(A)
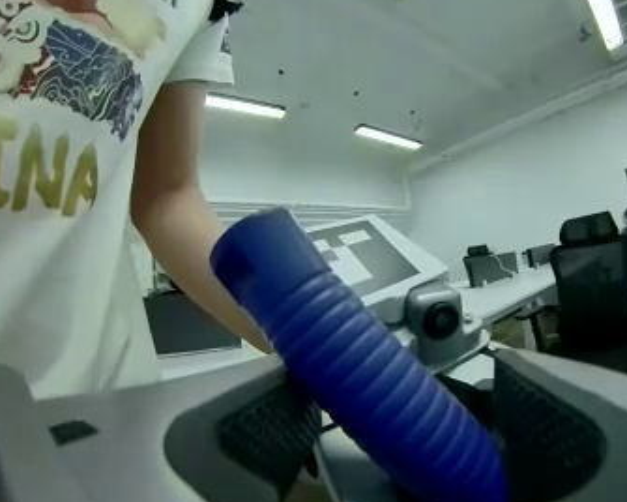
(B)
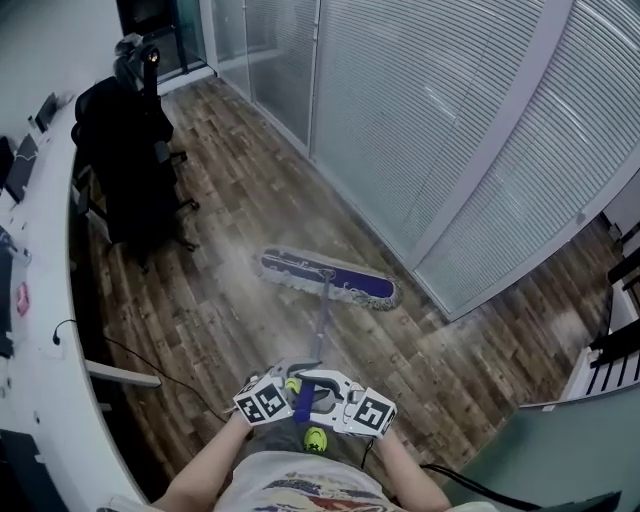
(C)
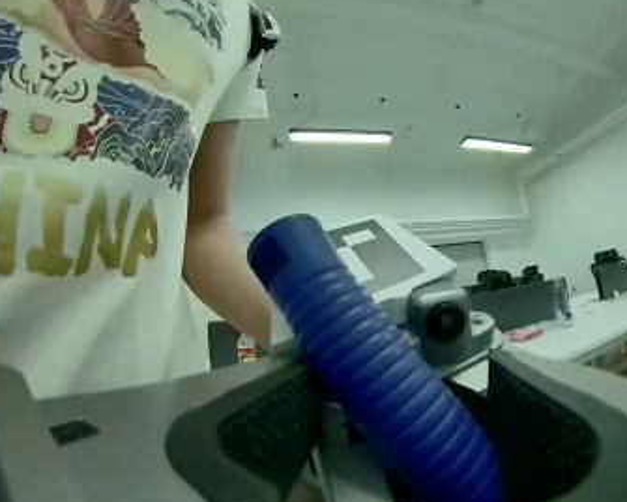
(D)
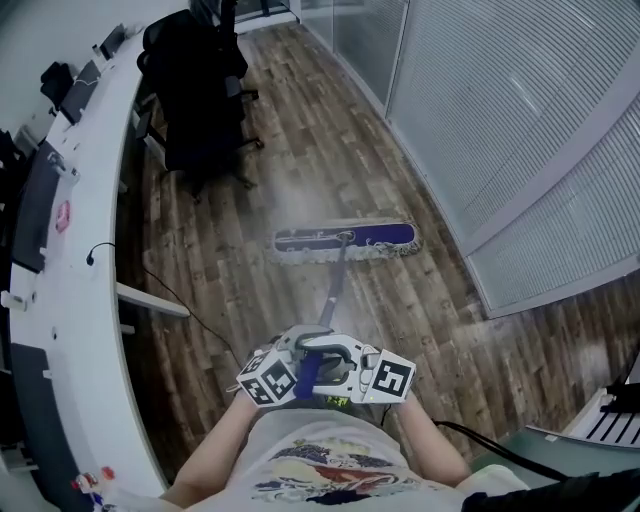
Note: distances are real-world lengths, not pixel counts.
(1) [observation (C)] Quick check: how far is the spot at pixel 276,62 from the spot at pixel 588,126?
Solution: Around 4.75 m
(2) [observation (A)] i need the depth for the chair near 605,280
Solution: Around 1.00 m
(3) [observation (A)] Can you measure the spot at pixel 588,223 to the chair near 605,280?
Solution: Around 0.36 m
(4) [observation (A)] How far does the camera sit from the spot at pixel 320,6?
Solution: Around 2.35 m
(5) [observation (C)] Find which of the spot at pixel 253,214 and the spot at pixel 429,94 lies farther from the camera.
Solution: The spot at pixel 253,214
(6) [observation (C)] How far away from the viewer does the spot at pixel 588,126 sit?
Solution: Around 2.66 m
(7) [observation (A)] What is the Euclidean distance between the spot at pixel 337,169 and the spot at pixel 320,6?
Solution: Around 2.92 m
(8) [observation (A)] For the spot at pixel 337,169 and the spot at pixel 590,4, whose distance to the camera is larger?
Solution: The spot at pixel 337,169
